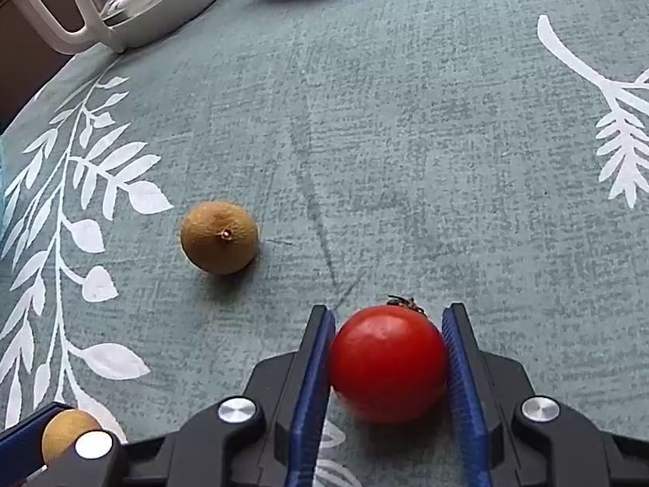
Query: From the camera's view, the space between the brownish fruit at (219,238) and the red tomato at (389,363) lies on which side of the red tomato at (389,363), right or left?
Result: Left
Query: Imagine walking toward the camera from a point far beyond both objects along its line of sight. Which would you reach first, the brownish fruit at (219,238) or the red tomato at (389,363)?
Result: The brownish fruit
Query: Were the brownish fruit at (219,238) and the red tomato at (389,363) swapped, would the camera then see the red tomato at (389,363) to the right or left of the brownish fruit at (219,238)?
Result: Left
